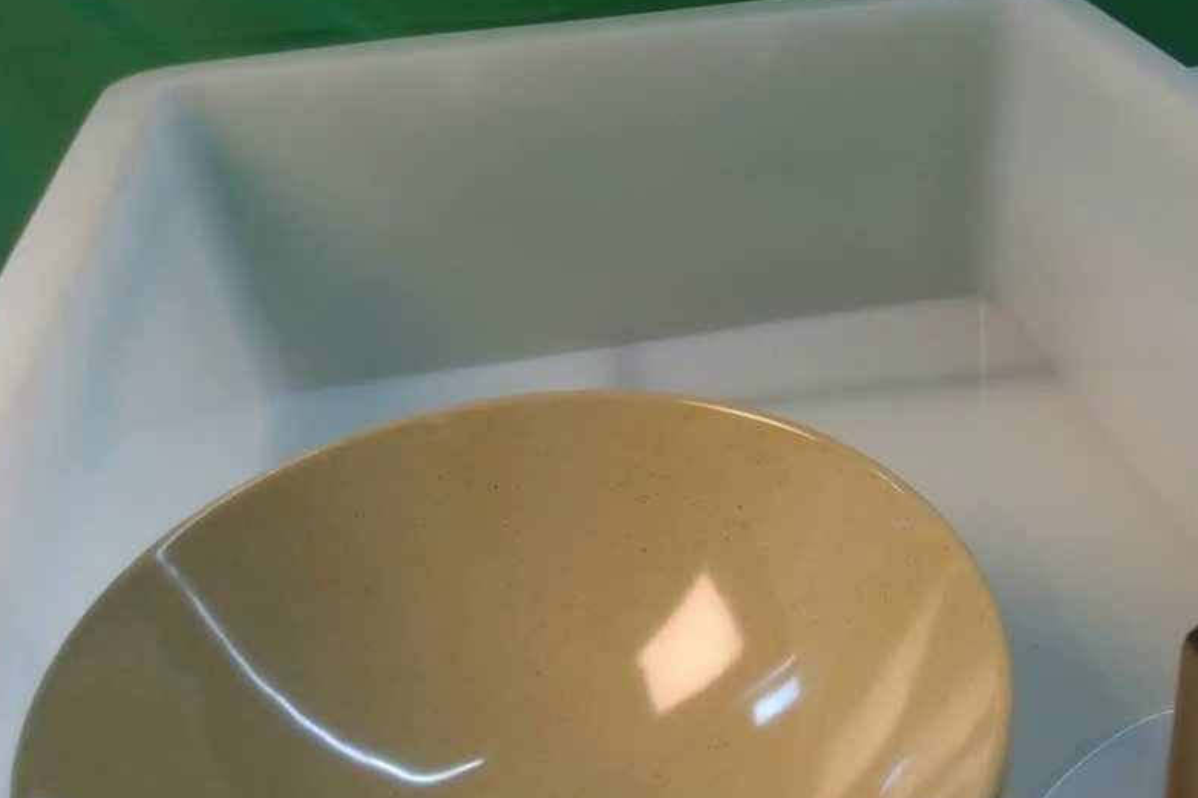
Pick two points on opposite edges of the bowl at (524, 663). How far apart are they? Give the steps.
Real span ≈ 22.8 cm
Opposite edges: (62, 650), (1007, 650)
Apparent span = 1007 - 62 = 945 px
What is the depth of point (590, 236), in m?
0.606
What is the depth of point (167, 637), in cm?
35.4
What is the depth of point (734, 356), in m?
0.621
